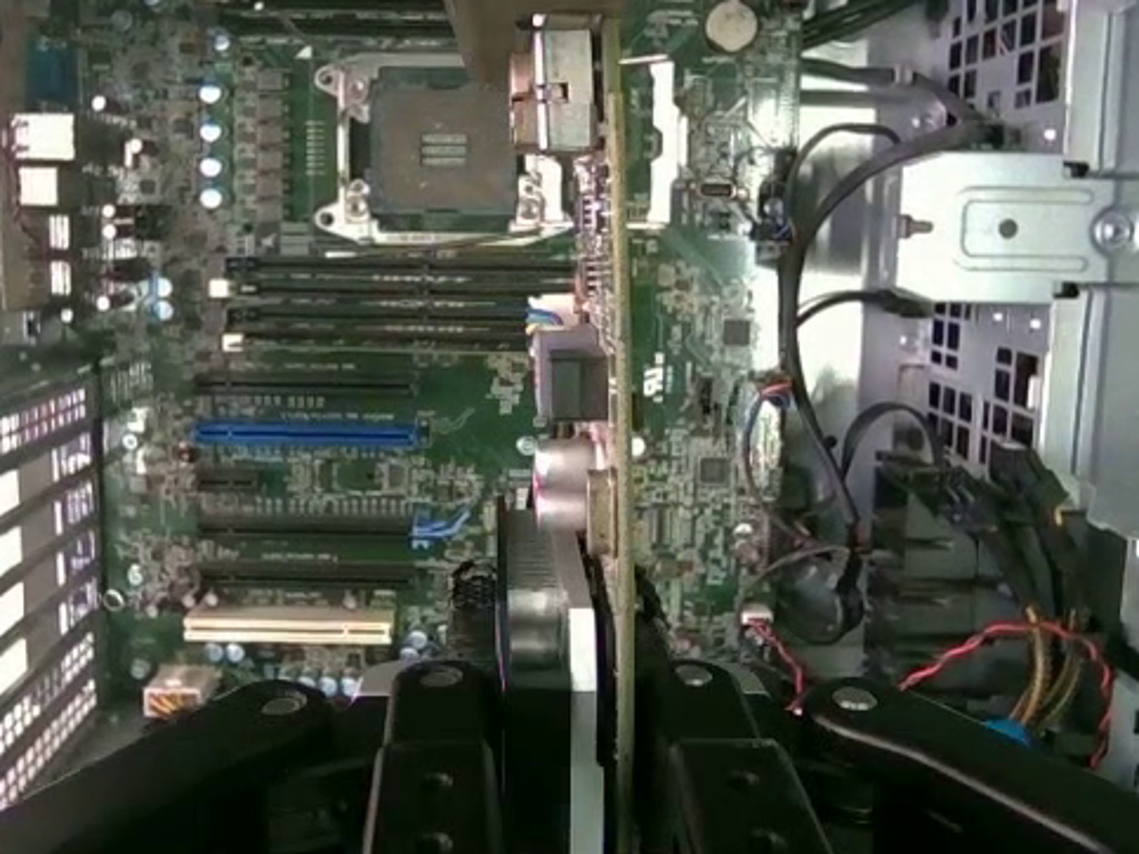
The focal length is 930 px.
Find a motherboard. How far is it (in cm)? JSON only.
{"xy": [321, 267], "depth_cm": 37.7}
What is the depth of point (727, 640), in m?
0.40
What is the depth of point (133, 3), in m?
0.37
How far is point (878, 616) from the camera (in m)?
0.34
